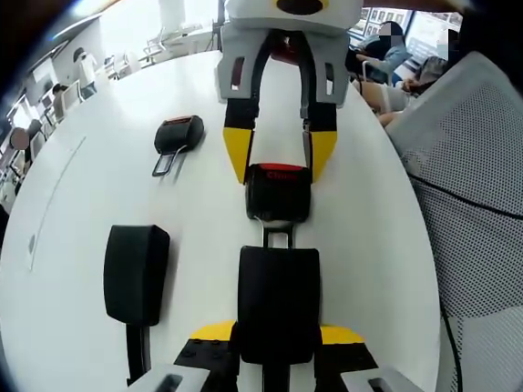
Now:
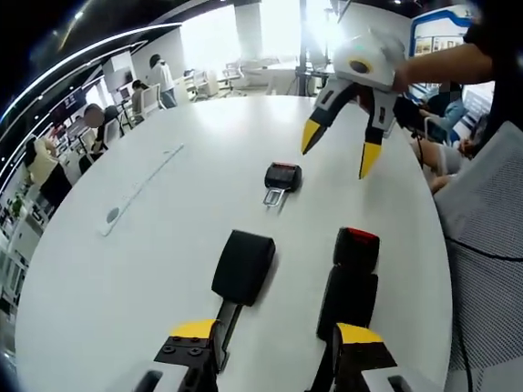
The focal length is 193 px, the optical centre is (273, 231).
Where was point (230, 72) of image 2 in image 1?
[152, 48]
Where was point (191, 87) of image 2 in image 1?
[112, 74]
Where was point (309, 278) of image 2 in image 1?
[222, 267]
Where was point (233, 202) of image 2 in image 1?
[124, 185]
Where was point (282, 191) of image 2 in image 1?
[176, 152]
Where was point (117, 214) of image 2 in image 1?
[34, 240]
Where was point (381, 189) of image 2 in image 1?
hidden
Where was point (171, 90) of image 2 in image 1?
[93, 83]
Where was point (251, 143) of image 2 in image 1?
[149, 108]
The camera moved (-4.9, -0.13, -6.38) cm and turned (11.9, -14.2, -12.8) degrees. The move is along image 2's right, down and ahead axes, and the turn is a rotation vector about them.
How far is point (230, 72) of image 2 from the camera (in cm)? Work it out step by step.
Match in image 1: (152, 48)
Lens distortion: too large to triangulate
Depth ≈ 275.0 cm
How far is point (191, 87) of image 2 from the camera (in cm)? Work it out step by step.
Match in image 1: (112, 74)
Lens distortion: too large to triangulate
Depth ≈ 284.5 cm
